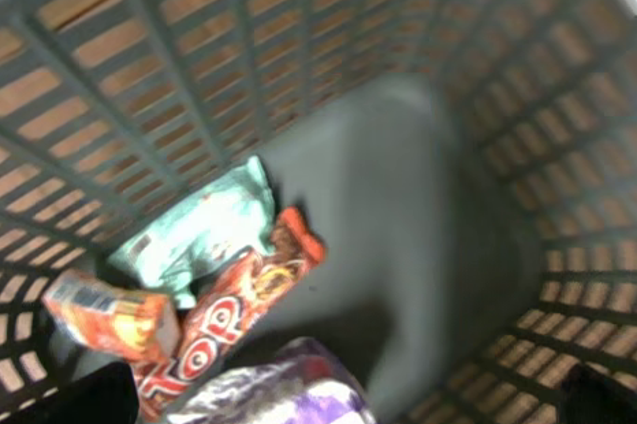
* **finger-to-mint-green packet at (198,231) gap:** 9.3 inches
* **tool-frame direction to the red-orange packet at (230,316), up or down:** down
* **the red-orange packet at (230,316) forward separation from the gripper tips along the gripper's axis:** 7.9 inches
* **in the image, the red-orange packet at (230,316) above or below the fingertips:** above
